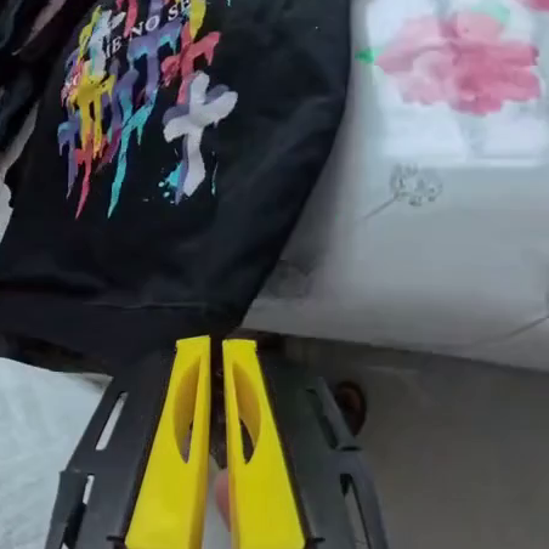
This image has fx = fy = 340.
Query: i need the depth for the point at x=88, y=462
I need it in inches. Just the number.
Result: 2.4
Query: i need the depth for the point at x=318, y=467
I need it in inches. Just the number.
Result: 2.7
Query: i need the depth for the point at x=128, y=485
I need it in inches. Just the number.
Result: 2.3
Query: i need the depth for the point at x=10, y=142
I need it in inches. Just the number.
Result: 33.5
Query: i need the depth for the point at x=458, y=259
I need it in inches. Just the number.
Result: 6.6
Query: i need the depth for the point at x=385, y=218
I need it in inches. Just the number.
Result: 7.5
